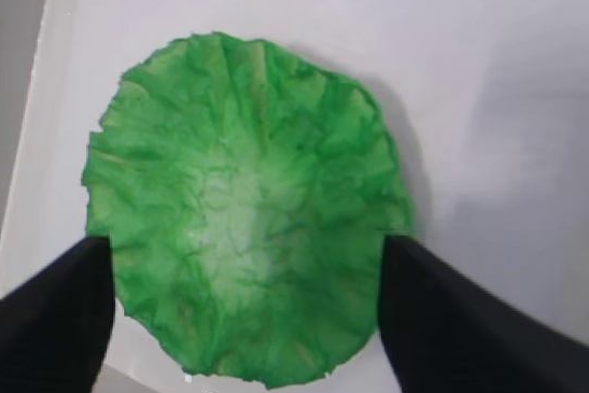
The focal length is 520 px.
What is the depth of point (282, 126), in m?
0.176
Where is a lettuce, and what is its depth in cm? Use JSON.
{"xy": [244, 249], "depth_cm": 18.4}
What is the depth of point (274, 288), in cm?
17.8
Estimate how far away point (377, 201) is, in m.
0.164
